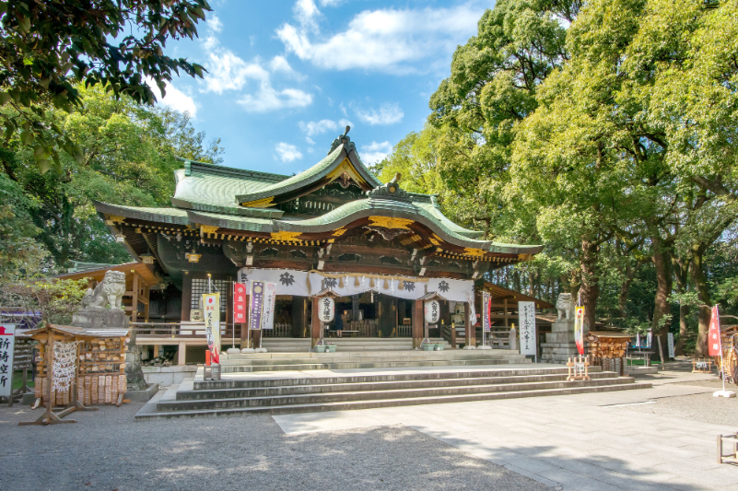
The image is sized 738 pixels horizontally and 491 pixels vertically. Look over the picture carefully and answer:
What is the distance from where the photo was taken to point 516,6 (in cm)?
2069

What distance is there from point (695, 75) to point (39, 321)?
19.8 meters

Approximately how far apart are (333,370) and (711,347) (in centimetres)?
1013

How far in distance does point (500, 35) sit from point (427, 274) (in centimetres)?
1477

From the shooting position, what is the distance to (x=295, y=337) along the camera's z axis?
48.8 feet

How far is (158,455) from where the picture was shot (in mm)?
5148

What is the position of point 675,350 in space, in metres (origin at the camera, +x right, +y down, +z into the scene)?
(15.88, 5.44, 22.77)

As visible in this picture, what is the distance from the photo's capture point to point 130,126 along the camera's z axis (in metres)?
21.4

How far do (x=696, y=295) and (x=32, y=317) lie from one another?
76.4ft

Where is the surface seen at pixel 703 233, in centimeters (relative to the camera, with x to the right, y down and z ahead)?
(1124, -40, 1479)

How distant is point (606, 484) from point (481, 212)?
19718 millimetres

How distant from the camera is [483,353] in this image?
45.8ft

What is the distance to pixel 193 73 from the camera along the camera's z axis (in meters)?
4.05

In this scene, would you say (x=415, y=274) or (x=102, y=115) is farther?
(x=102, y=115)

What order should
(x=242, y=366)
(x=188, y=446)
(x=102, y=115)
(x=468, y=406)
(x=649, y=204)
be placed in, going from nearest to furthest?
(x=188, y=446), (x=468, y=406), (x=242, y=366), (x=649, y=204), (x=102, y=115)

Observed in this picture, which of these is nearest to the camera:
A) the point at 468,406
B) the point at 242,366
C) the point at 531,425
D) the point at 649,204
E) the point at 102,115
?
the point at 531,425

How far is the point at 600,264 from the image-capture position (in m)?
18.3

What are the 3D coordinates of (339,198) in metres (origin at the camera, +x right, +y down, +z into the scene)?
(-1.05, -1.67, 15.67)

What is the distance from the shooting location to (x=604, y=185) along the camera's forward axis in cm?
1504

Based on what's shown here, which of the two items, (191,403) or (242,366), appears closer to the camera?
(191,403)

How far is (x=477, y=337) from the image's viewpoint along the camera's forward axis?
16828mm

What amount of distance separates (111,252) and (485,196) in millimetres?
20591

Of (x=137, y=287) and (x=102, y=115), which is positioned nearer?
(x=137, y=287)
